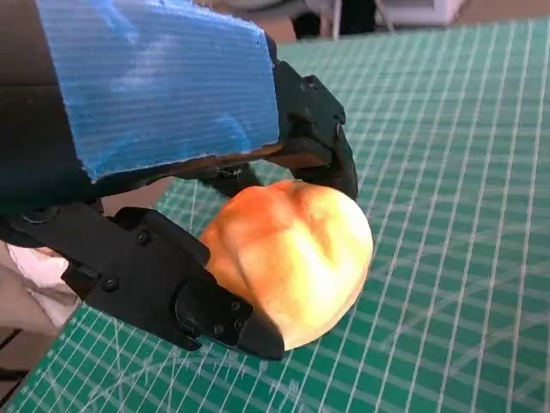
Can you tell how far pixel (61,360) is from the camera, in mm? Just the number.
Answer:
182
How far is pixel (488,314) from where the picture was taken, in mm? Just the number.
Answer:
129
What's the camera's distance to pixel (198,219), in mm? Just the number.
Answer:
217
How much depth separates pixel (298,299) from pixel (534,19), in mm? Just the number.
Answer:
109
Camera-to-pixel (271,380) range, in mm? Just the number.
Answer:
140
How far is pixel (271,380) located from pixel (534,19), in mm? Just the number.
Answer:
277
